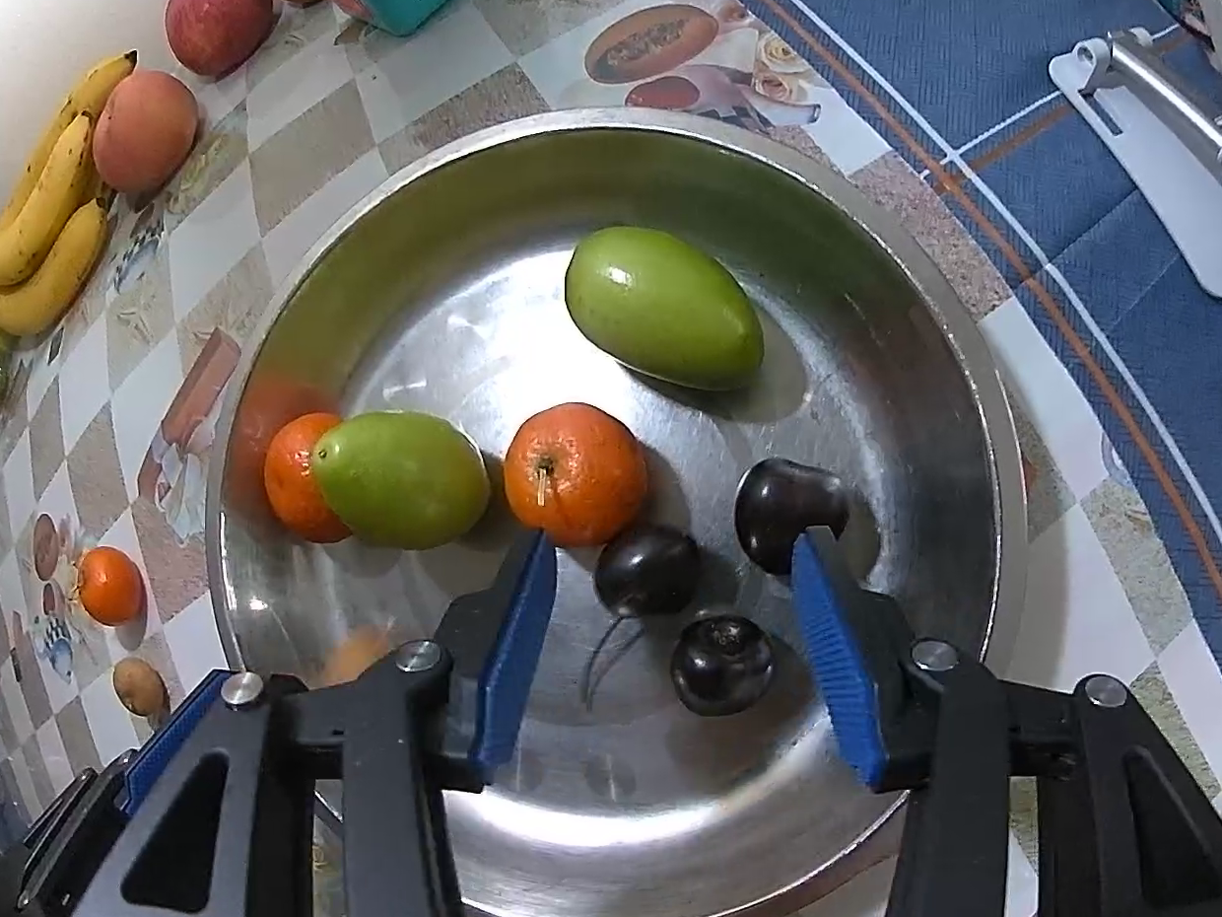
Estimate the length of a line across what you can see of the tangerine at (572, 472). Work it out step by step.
Real span ≈ 3.5 cm
Edges: (513, 438), (638, 510)
Span in pixels = √((638 − 513)² + (510 − 438)²) = 144 px
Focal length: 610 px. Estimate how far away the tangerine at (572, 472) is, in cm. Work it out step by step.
Depth = focal length × real span / span in pixels = 610 × 3.5 / 144 = 14.8 cm
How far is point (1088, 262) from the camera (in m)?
0.16
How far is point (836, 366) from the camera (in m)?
0.16
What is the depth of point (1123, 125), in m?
0.17
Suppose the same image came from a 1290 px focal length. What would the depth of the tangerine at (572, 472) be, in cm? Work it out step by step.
Depth = focal length × real span / span in pixels = 1290 × 3.5 / 144 = 31.4 cm
